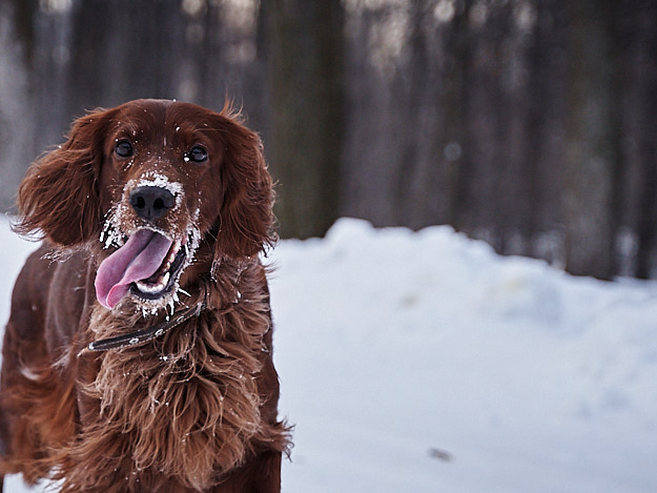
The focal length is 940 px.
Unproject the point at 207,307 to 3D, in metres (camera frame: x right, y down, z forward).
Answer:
(-0.29, 0.15, 2.24)

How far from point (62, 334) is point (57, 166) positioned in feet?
1.54

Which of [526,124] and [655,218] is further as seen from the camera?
[526,124]

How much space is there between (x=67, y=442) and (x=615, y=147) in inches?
326

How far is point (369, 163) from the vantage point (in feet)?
138

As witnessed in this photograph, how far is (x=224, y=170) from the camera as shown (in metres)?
2.39

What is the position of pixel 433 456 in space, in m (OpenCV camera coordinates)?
(0.46, 0.94, 4.21)

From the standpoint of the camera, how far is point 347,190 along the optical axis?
109 feet

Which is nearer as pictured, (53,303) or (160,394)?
(160,394)

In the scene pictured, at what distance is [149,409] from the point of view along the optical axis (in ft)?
6.91

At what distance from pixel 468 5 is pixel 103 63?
34.2 feet

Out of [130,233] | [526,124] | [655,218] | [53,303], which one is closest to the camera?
[130,233]

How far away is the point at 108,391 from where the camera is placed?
6.93 feet

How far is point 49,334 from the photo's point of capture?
266cm

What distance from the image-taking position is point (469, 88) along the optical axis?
21179mm

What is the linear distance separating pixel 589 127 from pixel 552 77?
15.8 meters

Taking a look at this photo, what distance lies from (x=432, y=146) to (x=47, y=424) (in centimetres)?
1996

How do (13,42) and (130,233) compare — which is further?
(13,42)

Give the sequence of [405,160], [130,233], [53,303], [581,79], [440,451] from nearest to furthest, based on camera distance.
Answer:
[130,233] < [53,303] < [440,451] < [581,79] < [405,160]

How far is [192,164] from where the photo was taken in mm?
2255

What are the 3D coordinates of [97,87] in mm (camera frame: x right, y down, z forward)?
(-5575, -3819, 22469)

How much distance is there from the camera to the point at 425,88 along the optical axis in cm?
2958

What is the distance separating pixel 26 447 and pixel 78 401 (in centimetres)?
48
